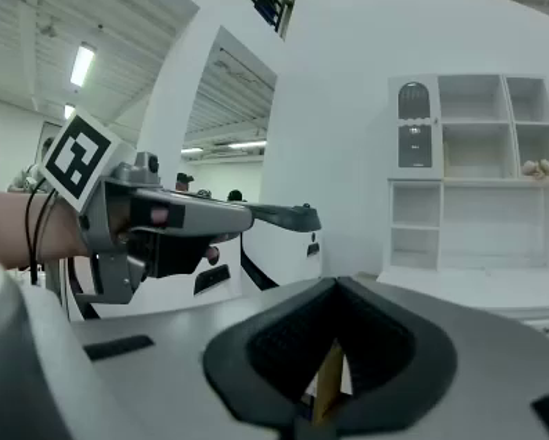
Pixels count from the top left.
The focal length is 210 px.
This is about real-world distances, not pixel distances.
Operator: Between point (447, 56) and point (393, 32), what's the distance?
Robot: 51.6 cm or so.
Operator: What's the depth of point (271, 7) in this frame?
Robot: I'd say 186.2 cm.
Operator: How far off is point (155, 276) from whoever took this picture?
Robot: 22.5 cm or so.
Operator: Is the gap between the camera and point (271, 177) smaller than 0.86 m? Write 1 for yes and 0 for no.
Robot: 0
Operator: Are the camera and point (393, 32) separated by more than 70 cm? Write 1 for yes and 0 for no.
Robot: 1
